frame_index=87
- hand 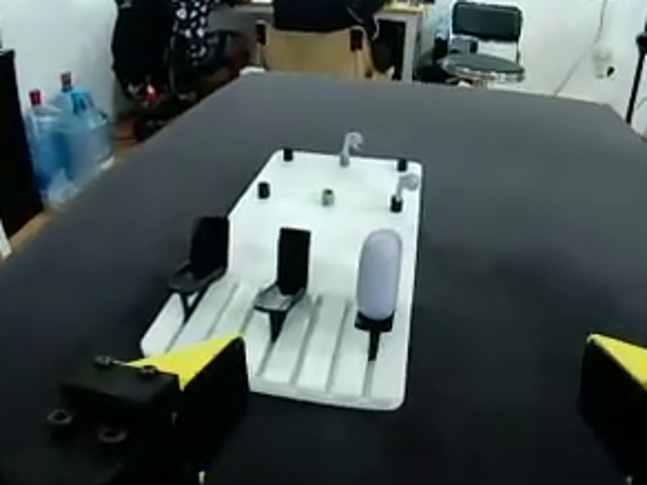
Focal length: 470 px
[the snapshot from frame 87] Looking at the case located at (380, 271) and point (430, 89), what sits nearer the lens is the case located at (380, 271).
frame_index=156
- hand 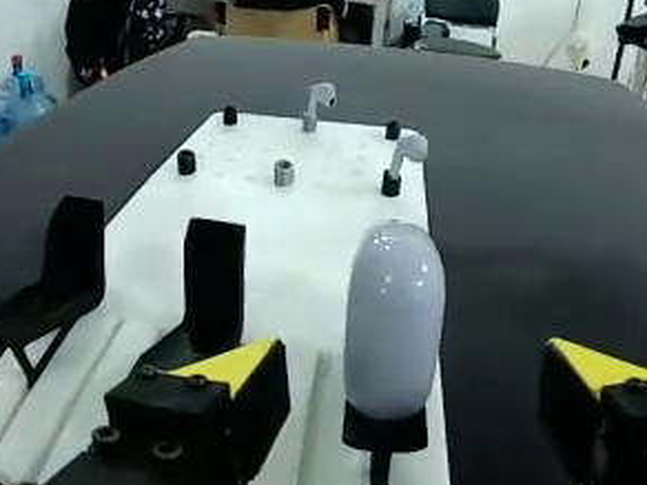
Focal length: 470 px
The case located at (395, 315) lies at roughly 102 millimeters from the camera.
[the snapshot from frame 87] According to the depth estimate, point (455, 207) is 416 millimeters from the camera.
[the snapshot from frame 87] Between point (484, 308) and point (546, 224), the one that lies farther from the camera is point (546, 224).
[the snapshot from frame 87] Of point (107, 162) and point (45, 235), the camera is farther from point (107, 162).
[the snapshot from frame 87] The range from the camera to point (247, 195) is 425 millimeters.
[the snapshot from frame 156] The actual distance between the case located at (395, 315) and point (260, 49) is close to 561 millimeters.
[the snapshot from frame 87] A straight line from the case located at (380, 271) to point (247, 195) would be 210 millimeters long.
